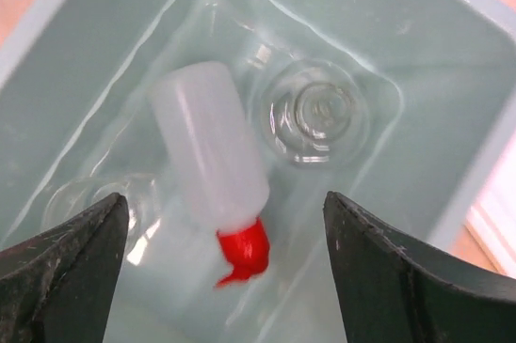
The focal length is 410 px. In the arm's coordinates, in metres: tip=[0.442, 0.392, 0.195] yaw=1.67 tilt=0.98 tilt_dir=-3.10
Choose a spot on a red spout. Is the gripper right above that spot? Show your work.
Red spout: at (244, 244)
Going straight down, the gripper lands at: (213, 195)
Offset right in the picture ≈ 0.022 m
Offset up in the picture ≈ -0.033 m
Picture right, in the arm's axes = (cos(yaw), sin(yaw)) = (cos(1.67), sin(1.67)) = (-0.099, 0.995)
Picture up, in the arm's axes = (-sin(yaw), cos(yaw)) = (-0.995, -0.099)
Move = offset right × picture right + offset up × picture up = 0.022 × (-0.099, 0.995) + (-0.033) × (-0.995, -0.099) = (0.031, 0.025) m
Goal = tip + move = (0.442, 0.392) + (0.031, 0.025) = (0.473, 0.417) m
Length of the move = √(0.031² + 0.025²) = 0.040 m
Lined up (within 0.02 m)? 0.040 ≥ 0.02, so no
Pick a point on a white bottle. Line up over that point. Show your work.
White bottle: at (208, 134)
Going straight down, the gripper lands at: (213, 195)
Offset right in the picture ≈ -0.004 m
Offset up in the picture ≈ 0.041 m
Picture right, in the arm's axes = (cos(yaw), sin(yaw)) = (cos(1.67), sin(1.67)) = (-0.099, 0.995)
Picture up, in the arm's axes = (-sin(yaw), cos(yaw)) = (-0.995, -0.099)
Move = offset right × picture right + offset up × picture up = -0.004 × (-0.099, 0.995) + 0.041 × (-0.995, -0.099) = (-0.040, -0.008) m
Goal = tip + move = (0.442, 0.392) + (-0.040, -0.008) = (0.402, 0.384) m
Length of the move = √((-0.040)² + (-0.008)²) = 0.041 m
Lined up to begin with (within 0.02 m)? 0.041 ≥ 0.02, so no
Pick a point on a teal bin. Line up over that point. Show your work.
Teal bin: at (308, 0)
Going straight down, the gripper lands at: (213, 195)
Offset right in the picture ≈ 0.060 m
Offset up in the picture ≈ 0.129 m
Picture right, in the arm's axes = (cos(yaw), sin(yaw)) = (cos(1.67), sin(1.67)) = (-0.099, 0.995)
Picture up, in the arm's axes = (-sin(yaw), cos(yaw)) = (-0.995, -0.099)
Move = offset right × picture right + offset up × picture up = 0.060 × (-0.099, 0.995) + 0.129 × (-0.995, -0.099) = (-0.134, 0.047) m
Goal = tip + move = (0.442, 0.392) + (-0.134, 0.047) = (0.308, 0.439) m
Length of the move = √((-0.134)² + 0.047²) = 0.142 m
Lined up to begin with (within 0.02 m)? 0.142 ≥ 0.02, so no
